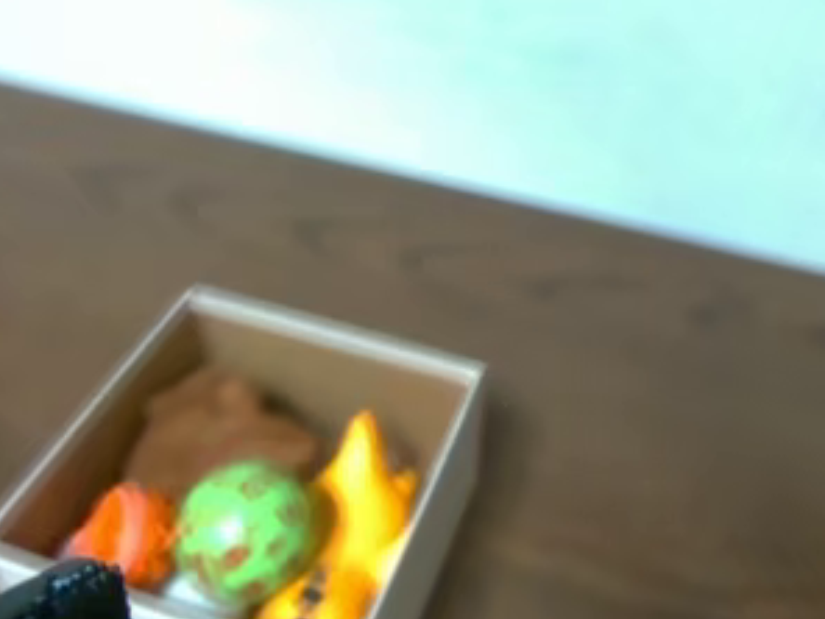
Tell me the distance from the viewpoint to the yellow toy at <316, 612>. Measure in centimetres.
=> around 42.7 cm
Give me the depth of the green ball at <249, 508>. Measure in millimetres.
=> around 415 mm
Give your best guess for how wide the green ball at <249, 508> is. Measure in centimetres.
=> around 6.2 cm
